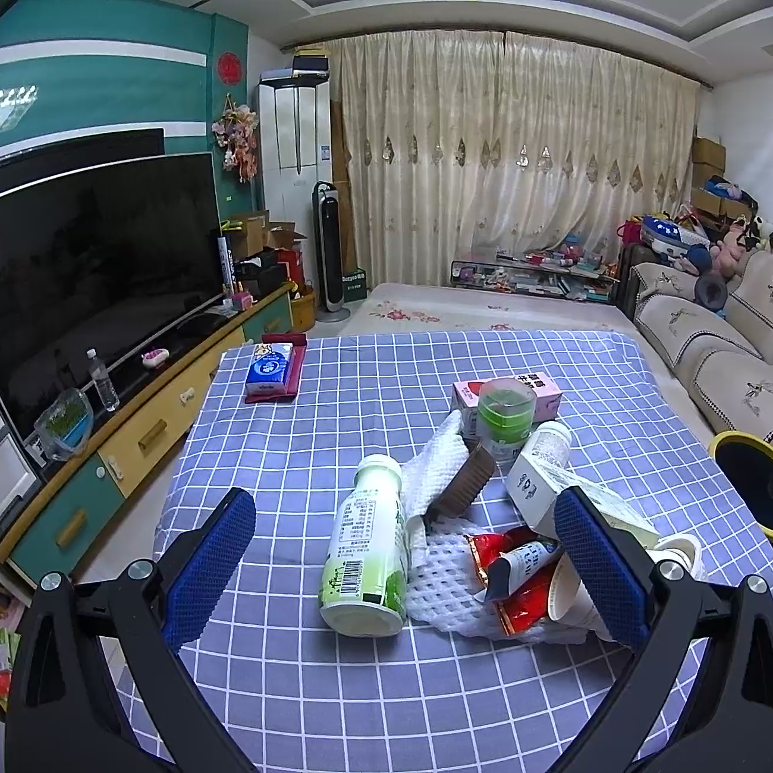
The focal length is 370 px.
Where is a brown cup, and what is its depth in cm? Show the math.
Location: (462, 485)
Opposite edges: (446, 516), (484, 450)
Size in pixels = √((484 − 446)² + (516 − 450)²) = 76 px
True size ≈ 5.9 cm
Depth = focal length × true size ÷ size in pixels = 370 × 5.9 ÷ 76 = 28.7 cm
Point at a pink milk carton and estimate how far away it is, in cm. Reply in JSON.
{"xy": [547, 401], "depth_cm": 40.6}
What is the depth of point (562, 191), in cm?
231.6
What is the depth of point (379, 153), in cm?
240.9
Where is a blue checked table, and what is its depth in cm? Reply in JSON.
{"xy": [343, 684], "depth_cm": 18.7}
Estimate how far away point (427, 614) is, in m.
0.226
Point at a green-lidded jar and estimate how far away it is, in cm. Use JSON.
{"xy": [505, 420], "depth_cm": 33.2}
